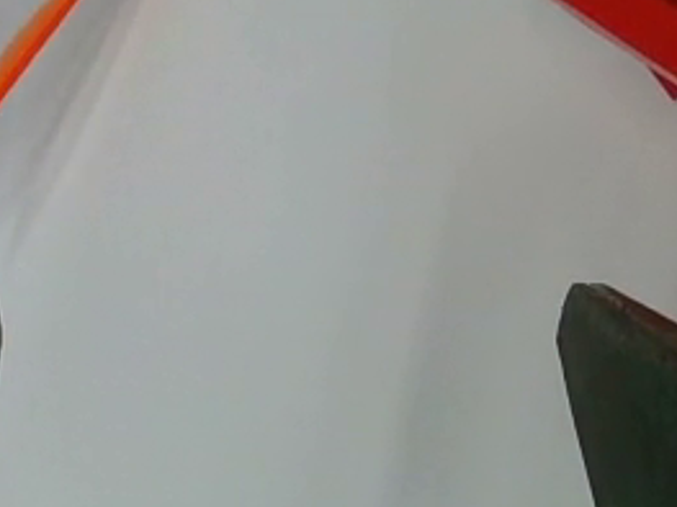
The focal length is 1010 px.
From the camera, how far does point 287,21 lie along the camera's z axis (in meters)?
0.458

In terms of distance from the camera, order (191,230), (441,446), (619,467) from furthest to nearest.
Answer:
(191,230), (441,446), (619,467)

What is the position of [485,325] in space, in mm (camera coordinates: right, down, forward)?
(48, 24, 343)

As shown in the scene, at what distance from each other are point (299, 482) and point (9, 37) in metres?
0.373

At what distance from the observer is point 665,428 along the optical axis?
0.377 ft

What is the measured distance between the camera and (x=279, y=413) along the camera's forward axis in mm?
377

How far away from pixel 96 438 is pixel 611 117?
24.7 cm

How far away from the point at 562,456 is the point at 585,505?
0.053ft

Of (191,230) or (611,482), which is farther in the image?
(191,230)

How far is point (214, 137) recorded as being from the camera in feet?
1.494

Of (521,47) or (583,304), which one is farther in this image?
(521,47)

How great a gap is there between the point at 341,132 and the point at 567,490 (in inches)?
6.89

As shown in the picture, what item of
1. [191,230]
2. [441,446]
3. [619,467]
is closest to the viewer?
[619,467]

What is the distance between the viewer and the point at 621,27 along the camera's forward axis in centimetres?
23.7

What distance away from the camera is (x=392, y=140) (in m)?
0.397

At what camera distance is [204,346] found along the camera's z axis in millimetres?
411

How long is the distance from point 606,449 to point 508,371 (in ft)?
0.646

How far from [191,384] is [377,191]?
108mm

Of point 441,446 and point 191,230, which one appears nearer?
point 441,446

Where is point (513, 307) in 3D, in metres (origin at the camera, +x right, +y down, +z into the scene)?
(0.057, 0.018, 0.340)

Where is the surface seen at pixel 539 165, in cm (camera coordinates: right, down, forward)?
(6.9, -3.1, 35.5)

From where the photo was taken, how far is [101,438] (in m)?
0.426

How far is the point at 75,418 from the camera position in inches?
17.30
